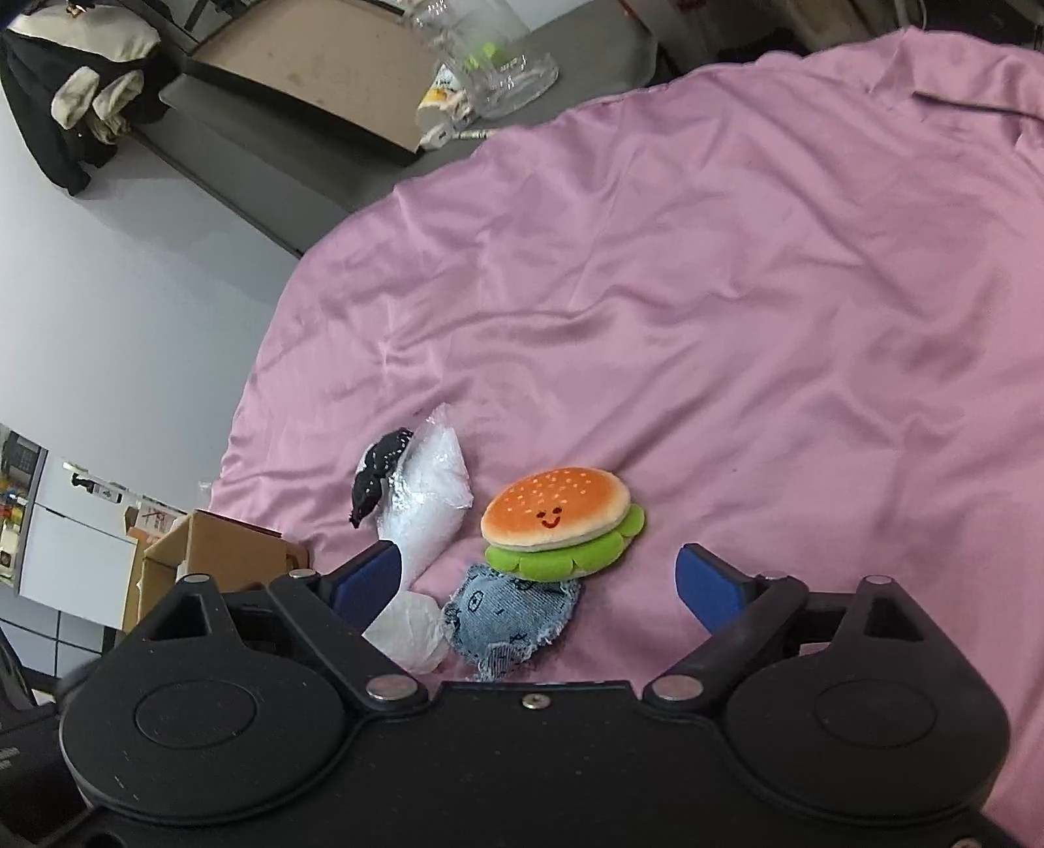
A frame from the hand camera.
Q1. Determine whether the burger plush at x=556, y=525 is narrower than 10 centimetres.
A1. Yes

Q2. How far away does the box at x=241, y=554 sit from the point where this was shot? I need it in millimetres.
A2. 276 millimetres

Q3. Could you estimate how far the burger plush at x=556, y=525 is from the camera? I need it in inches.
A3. 6.9 inches

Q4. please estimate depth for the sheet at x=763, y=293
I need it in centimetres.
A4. 19.6 centimetres

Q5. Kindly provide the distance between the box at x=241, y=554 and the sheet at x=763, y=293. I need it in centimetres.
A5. 34.2 centimetres

